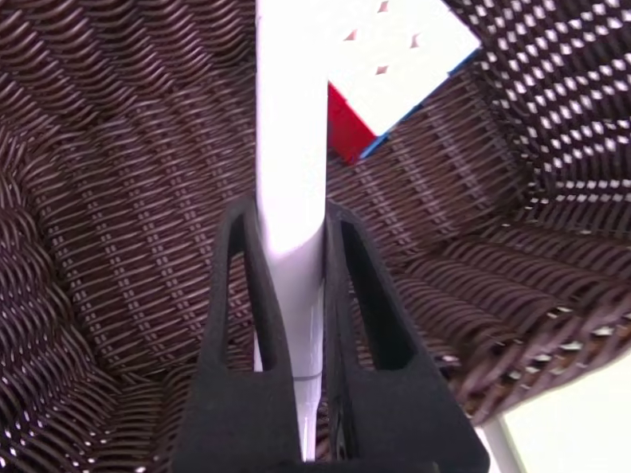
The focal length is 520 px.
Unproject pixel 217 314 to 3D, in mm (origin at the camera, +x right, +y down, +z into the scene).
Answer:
(-25, 19, 126)

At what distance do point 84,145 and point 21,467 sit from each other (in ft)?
0.487

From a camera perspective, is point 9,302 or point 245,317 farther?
point 245,317

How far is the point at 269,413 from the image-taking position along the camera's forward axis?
103 millimetres

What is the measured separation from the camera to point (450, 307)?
207 millimetres

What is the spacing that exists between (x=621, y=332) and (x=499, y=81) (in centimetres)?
14.2

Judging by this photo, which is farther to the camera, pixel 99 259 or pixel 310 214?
pixel 99 259

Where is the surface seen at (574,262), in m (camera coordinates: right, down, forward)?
(0.099, 0.010, 0.212)

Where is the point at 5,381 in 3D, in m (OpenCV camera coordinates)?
(-0.114, 0.054, 0.176)

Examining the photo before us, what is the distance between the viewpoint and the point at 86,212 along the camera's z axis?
23.7cm

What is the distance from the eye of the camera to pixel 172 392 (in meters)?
0.222

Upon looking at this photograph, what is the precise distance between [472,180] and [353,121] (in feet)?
0.291

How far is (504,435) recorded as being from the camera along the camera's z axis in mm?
266

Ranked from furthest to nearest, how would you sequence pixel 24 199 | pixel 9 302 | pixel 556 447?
pixel 556 447 > pixel 24 199 > pixel 9 302

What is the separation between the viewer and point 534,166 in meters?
0.269

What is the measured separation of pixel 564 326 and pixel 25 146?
238mm

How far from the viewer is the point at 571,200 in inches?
9.75

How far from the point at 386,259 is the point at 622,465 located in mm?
154

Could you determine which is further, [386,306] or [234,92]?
[234,92]

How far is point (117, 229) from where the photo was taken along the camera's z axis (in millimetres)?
239

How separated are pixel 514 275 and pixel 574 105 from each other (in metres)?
0.083

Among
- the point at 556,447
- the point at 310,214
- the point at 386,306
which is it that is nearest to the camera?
the point at 386,306

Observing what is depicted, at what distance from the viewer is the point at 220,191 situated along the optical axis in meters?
0.249
